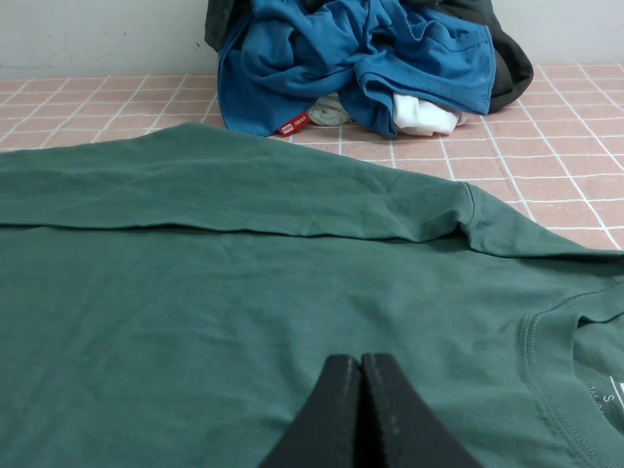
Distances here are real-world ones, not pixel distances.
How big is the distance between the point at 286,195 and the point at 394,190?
0.086 metres

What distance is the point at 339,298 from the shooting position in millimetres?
371

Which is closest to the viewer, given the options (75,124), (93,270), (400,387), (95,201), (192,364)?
(400,387)

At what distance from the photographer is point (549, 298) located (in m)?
0.356

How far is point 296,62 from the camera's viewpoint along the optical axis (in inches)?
22.07

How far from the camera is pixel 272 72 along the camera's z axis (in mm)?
562

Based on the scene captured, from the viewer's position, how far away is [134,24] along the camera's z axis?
2.513ft

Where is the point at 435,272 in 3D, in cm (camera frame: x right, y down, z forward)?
(8.2, 2.5, 38.7)

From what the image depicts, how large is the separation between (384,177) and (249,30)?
0.222m

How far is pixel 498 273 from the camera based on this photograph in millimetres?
382

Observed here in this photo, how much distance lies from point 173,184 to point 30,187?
0.123m

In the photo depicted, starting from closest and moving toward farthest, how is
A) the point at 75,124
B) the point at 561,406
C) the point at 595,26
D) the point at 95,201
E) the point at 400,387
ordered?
1. the point at 400,387
2. the point at 561,406
3. the point at 95,201
4. the point at 75,124
5. the point at 595,26

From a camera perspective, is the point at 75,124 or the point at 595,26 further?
the point at 595,26

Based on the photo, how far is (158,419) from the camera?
0.299 metres

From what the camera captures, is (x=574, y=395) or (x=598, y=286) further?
(x=598, y=286)

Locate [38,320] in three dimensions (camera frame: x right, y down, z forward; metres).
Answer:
(-0.166, 0.053, 0.369)

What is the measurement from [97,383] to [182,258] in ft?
0.384

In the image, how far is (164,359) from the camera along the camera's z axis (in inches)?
13.18

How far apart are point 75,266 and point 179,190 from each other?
110mm

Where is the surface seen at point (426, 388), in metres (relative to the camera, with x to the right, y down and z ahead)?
(0.059, 0.080, 0.303)

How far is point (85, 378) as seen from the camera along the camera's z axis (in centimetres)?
32.6

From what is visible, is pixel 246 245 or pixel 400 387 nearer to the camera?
pixel 400 387

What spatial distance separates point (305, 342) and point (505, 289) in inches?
5.18
